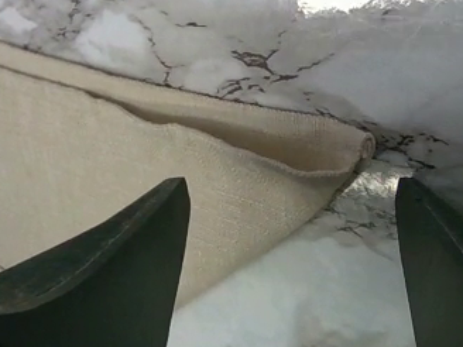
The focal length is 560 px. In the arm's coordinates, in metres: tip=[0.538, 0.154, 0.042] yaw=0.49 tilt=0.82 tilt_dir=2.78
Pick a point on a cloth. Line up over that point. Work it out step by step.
Cloth: pixel (0, 150)
Going straight down, the gripper lands at: (323, 173)
Gap right in the image ≈ -0.200 m
Gap up in the image ≈ -0.033 m (as if seen from straight overhead; perspective puts the point's pixel above the landing spot)
Image right, in the arm's axes = (cos(yaw), sin(yaw)) = (cos(0.49), sin(0.49)) = (0.882, 0.471)
Image up, in the arm's axes = (-sin(yaw), cos(yaw)) = (-0.471, 0.882)
Move = gap right * image right + gap up * image up = -0.200 * (0.882, 0.471) + (-0.033) * (-0.471, 0.882) = (-0.161, -0.123) m
New position = tip + move = (0.538, 0.154) + (-0.161, -0.123) = (0.377, 0.031) m
Distance to move = sqrt((-0.161)^2 + (-0.123)^2) = 0.203 m
Lined up already (within 0.02 m)? 0.203 >= 0.02, so no
